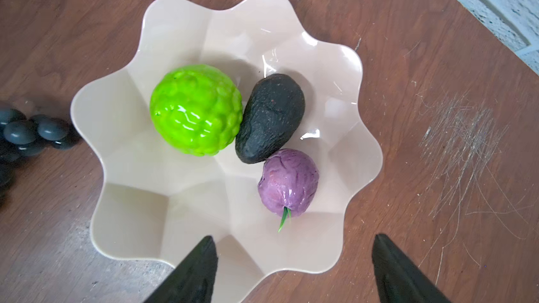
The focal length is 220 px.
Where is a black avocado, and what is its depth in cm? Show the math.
Position in the image: (273, 112)
Endpoints: (252, 163), (289, 76)
Apparent span = sqrt((289 - 252)^2 + (163 - 76)^2) = 95 px
True span ≈ 8.7 cm
Distance = focal length * true span / apparent span = 220 * 8.7 / 95 = 20.1 cm
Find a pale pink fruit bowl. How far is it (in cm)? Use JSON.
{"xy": [173, 197], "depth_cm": 20.4}
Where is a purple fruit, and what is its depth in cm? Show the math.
Position in the image: (289, 181)
Endpoints: (262, 202), (314, 164)
Apparent span = sqrt((314 - 262)^2 + (202 - 164)^2) = 64 px
True span ≈ 5.7 cm
Distance = focal length * true span / apparent span = 220 * 5.7 / 64 = 19.6 cm
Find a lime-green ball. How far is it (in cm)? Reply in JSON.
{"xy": [195, 104], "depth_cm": 16.5}
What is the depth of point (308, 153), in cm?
24.2
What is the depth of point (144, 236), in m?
0.175
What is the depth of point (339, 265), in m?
0.260
